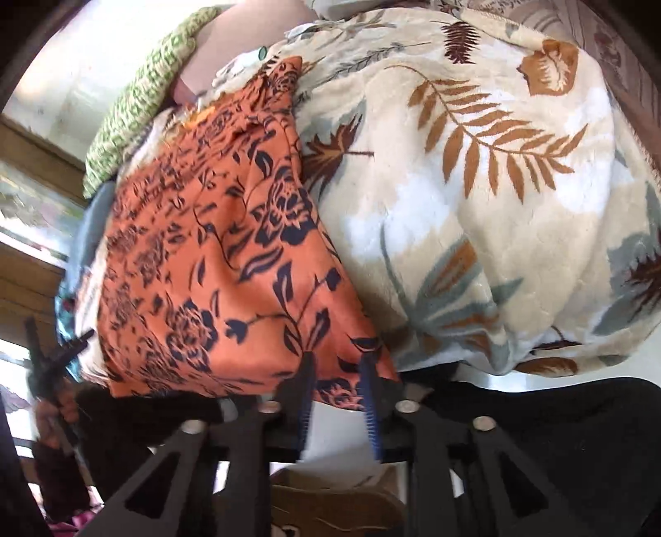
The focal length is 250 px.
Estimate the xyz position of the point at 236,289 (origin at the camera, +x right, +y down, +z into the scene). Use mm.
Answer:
(-79, -2, 193)

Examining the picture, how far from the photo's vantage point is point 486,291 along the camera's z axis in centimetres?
13.0

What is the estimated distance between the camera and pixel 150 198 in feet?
1.063

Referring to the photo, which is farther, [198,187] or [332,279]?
[198,187]

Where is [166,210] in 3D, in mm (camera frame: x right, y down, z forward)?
(-239, -114, 289)

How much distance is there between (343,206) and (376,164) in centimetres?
3.9

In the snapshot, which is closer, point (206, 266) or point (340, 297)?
point (340, 297)

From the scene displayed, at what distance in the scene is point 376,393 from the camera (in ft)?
0.294

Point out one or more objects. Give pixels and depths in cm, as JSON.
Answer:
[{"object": "brown box", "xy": [330, 508], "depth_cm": 27.8}]

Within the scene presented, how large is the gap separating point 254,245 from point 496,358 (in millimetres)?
213

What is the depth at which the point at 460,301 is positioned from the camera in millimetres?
140

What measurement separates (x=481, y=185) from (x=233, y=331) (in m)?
0.213

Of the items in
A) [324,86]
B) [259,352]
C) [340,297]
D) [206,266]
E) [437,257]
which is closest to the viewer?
[437,257]

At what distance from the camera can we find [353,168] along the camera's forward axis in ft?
0.600

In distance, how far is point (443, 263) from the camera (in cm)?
13.7

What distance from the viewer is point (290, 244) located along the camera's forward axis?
0.177 meters

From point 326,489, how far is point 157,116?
1068 mm

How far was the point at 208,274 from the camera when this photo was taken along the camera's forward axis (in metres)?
0.208
